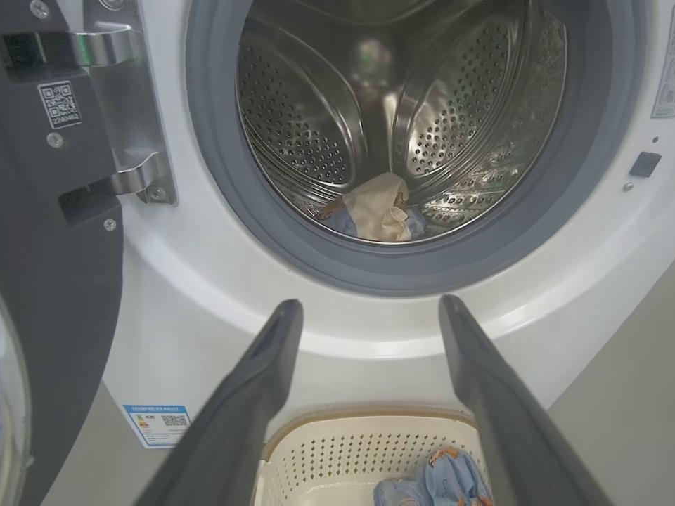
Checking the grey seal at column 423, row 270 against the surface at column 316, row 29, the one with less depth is the grey seal at column 423, row 270.
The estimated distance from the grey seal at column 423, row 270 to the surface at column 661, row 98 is 0.241 m.
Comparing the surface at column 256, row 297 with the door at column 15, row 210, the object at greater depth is the surface at column 256, row 297.
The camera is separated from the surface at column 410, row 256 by 0.357 m.
